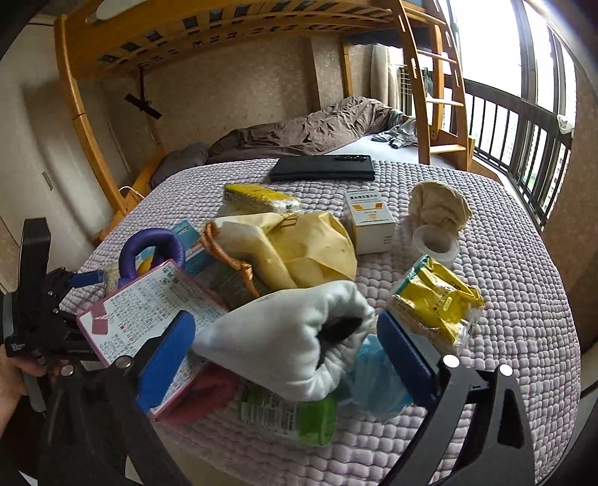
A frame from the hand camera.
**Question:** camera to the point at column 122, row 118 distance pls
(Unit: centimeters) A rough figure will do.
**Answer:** 151 cm

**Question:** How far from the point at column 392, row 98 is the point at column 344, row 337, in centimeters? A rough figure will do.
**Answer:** 265 cm

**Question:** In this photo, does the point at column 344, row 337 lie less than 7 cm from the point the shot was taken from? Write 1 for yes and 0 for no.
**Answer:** 0

